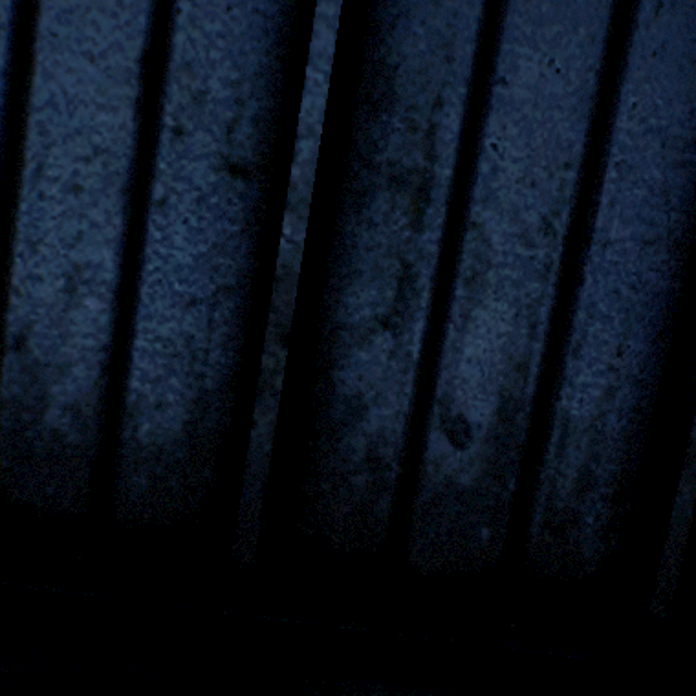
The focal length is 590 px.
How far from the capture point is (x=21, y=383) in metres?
2.03

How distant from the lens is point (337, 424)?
2000 millimetres

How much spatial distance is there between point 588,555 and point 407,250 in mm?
1264

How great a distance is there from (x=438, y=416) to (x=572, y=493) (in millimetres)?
558

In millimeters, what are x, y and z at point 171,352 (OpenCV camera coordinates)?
(-567, 20, 2006)

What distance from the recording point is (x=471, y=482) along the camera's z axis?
2.00 metres

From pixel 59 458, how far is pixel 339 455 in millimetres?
920

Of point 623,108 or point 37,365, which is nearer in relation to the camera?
point 623,108

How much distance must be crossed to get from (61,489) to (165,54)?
4.73ft

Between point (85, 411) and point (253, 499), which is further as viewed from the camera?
point (85, 411)

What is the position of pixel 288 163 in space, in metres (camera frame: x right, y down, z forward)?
(-0.18, -0.59, 1.95)

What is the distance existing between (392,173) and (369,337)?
0.54 meters

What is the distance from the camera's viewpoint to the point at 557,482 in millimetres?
1982

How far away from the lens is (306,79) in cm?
181

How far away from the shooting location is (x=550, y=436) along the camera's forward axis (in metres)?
1.97

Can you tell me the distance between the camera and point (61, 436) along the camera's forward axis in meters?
2.04

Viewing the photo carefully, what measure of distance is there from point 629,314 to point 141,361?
5.40 ft

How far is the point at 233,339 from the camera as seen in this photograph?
1995 mm

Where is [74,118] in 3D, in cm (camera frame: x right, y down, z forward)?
(-83, -71, 196)

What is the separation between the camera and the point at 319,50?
1800 mm
